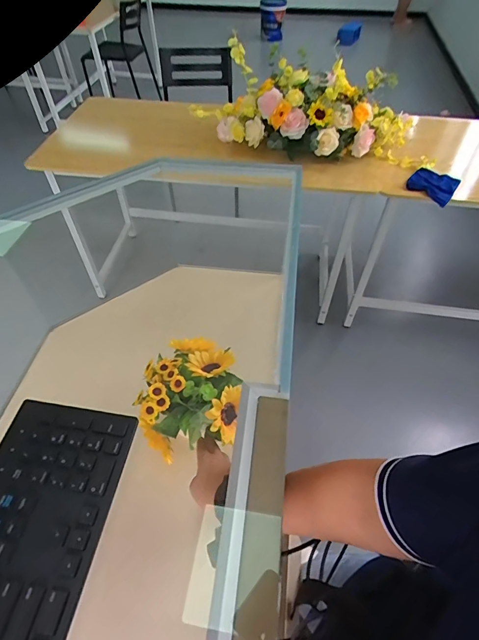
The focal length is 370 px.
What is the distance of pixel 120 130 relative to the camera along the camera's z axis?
1432 millimetres

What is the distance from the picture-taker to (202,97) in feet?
6.503

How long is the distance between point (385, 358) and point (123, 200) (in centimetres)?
152.8

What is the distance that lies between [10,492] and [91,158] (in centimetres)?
131.2

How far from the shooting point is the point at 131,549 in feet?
2.001

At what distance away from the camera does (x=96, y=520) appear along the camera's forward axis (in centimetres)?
33.8

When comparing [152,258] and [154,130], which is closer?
[154,130]

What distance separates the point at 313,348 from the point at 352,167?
32.65 inches

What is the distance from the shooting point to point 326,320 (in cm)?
171.2

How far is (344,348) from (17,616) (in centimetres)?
162.0

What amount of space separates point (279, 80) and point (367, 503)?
1.305 metres

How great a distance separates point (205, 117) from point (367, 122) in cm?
55.1

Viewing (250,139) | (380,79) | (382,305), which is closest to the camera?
(380,79)

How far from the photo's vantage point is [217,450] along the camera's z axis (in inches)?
23.01

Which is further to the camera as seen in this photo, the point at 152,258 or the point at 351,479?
the point at 152,258

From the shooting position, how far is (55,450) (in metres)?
0.369

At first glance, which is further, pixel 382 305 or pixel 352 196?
pixel 382 305

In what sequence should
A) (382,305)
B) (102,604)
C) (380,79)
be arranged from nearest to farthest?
(102,604) < (380,79) < (382,305)

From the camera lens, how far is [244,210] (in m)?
2.046

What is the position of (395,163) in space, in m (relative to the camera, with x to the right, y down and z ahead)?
(0.521, -0.523, 1.247)

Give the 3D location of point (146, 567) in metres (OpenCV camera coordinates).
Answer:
(-0.151, 0.402, 0.608)

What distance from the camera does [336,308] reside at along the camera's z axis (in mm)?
1663

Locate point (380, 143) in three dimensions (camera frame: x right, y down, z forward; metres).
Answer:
(0.471, -0.588, 1.246)
